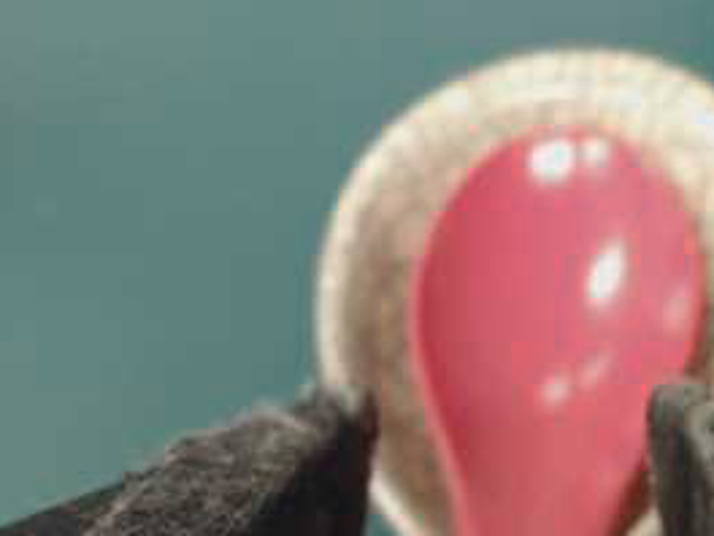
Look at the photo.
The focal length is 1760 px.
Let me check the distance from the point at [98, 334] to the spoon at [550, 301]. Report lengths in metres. 0.08 m.
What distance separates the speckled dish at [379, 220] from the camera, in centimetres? 24 cm.
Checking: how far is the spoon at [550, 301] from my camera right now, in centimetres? 23 cm.
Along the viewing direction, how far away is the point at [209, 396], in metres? 0.26 m.
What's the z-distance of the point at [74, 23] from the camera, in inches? 13 in.
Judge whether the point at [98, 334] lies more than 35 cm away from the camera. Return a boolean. False
